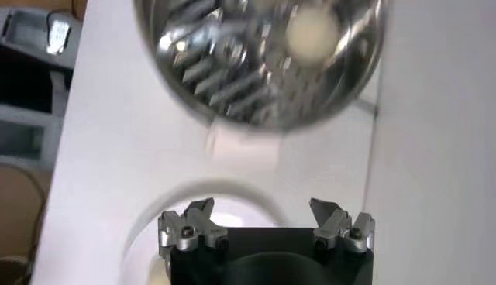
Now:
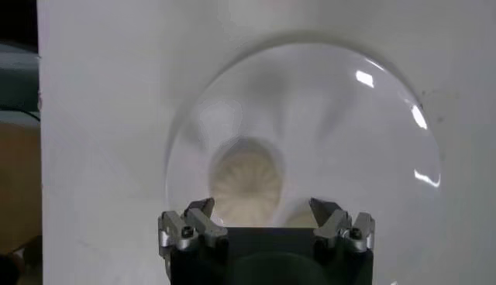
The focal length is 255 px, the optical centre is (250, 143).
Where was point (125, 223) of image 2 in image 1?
out of view
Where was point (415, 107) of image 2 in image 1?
hidden
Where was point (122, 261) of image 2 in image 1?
out of view
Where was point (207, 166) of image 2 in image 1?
[148, 260]
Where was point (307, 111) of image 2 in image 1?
hidden
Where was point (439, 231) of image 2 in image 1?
out of view
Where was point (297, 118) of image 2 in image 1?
hidden
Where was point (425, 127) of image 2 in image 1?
hidden
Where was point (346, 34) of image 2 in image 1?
[249, 185]
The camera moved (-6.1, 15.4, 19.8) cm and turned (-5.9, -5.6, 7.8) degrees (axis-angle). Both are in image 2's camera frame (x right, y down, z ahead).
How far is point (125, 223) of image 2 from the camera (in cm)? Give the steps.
Same point in image 1: out of view, so can't triangulate
Estimated depth ≈ 28.6 cm
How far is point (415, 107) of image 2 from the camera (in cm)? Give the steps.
Same point in image 1: hidden, so can't triangulate
Estimated depth ≈ 29.5 cm
